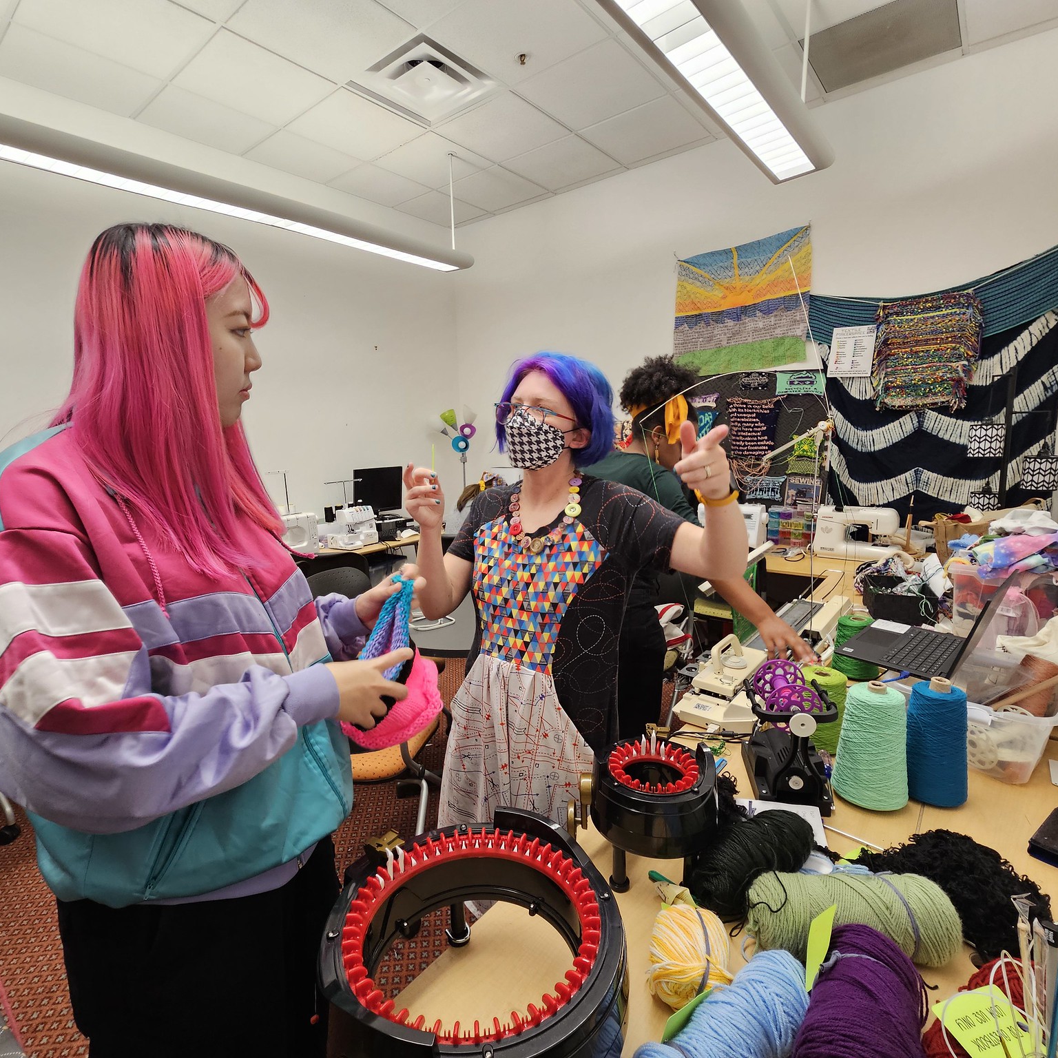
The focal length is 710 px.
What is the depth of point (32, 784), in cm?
56.3
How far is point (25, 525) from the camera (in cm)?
57.4
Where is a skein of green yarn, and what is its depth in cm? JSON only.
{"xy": [855, 906], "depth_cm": 70.7}
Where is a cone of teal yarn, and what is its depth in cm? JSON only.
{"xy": [937, 744], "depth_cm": 94.5}
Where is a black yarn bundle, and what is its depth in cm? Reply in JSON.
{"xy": [966, 885], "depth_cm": 74.6}
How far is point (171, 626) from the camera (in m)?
0.649
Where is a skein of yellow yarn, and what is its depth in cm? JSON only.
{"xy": [686, 954], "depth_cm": 67.7}
